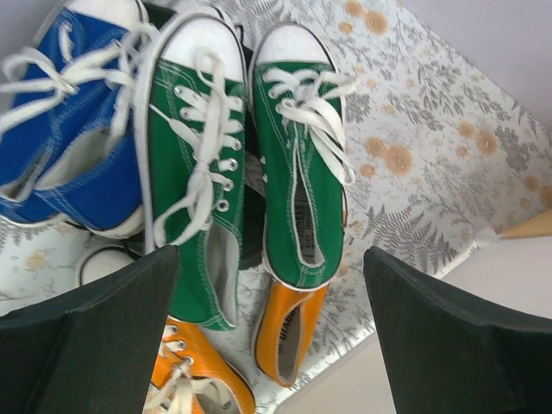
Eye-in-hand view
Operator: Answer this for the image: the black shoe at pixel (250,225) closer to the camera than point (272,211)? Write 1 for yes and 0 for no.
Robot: 0
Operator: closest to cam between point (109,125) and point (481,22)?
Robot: Point (109,125).
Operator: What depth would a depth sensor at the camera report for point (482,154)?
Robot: 53.1 cm.
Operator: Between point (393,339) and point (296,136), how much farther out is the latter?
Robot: 15.2 cm.
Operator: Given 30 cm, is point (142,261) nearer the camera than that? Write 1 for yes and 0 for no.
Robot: 1
